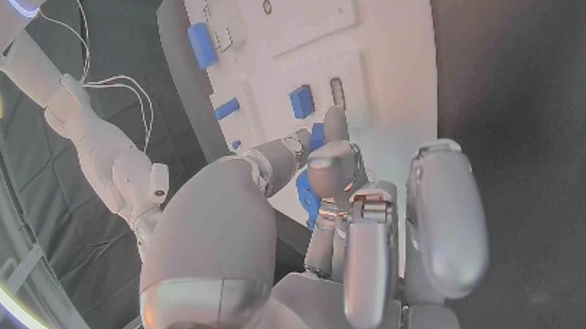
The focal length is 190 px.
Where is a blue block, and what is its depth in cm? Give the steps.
Position in the image: (199, 36)
Edge pixels: (195, 25), (209, 65)
Apparent span = sqrt((209 - 195)**2 + (65 - 25)**2) = 42 px
True span ~ 6.0 cm
Depth = focal length * true span / apparent span = 190 * 6.0 / 42 = 27.1 cm
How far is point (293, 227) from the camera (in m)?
0.398
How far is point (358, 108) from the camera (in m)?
0.151
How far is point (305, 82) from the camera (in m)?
0.181
